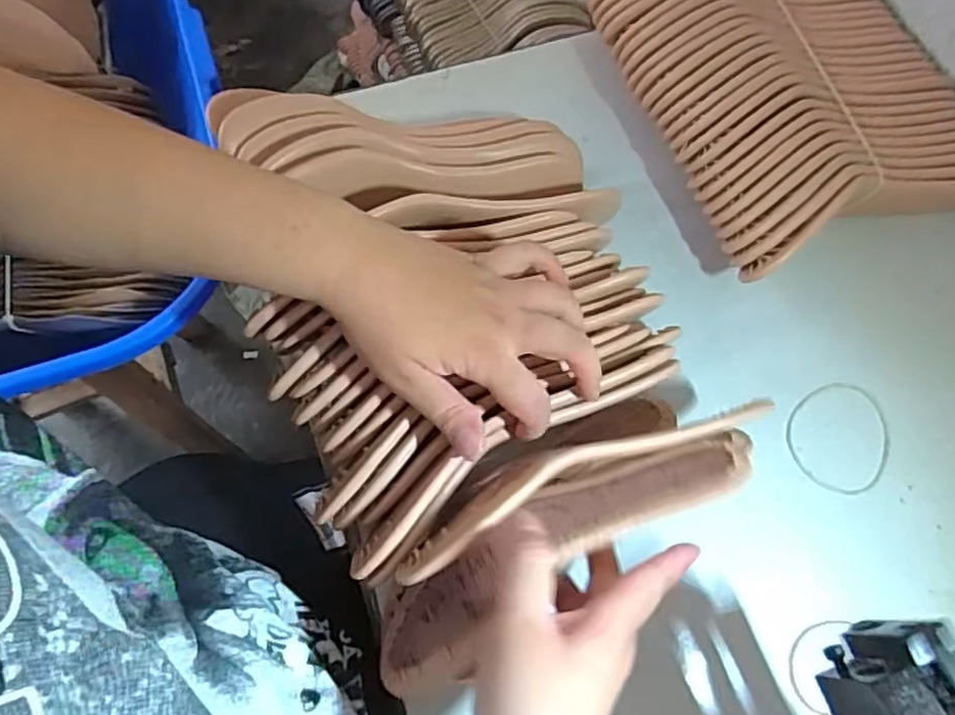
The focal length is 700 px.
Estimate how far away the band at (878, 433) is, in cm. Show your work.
Edge pixels: (840, 382), (840, 496)
True size ≈ 7.7 cm
Apparent size = 496 − 382 = 114 px
Distance from the camera = focal length × true size / apparent size = 700 × 7.7 / 114 = 47.3 cm
